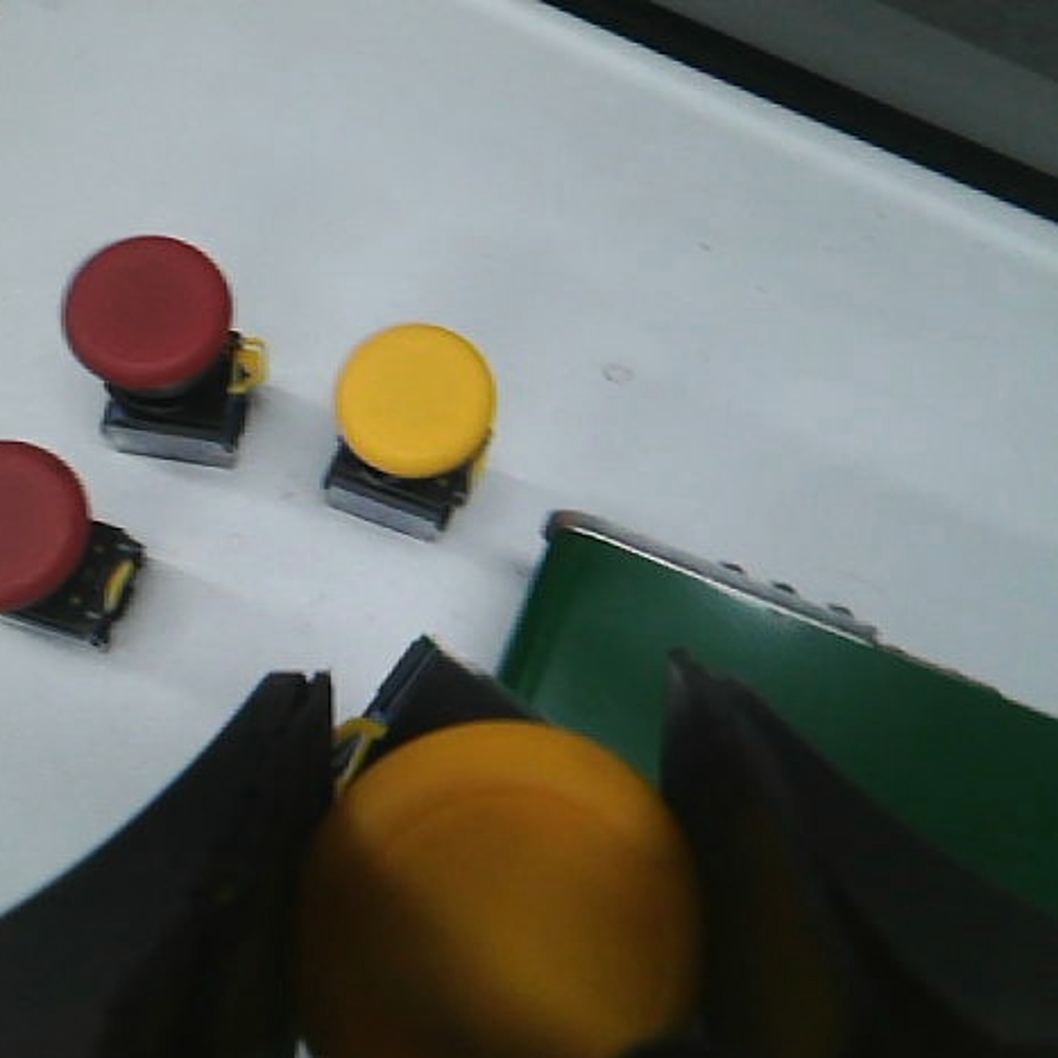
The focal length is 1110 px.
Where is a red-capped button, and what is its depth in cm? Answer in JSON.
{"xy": [146, 304], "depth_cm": 25.6}
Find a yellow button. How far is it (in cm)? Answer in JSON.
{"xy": [417, 386], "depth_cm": 25.8}
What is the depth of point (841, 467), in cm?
34.9
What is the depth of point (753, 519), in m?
0.340
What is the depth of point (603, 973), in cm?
9.9
